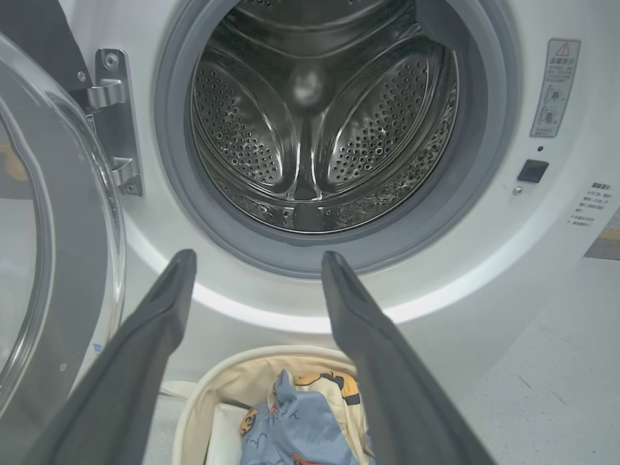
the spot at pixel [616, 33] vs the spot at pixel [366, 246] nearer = The spot at pixel [616, 33]
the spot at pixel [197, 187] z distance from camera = 337mm
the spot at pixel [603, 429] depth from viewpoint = 662mm
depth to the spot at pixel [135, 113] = 277mm
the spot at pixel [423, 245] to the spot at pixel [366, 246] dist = 64mm
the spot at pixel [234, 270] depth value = 404mm
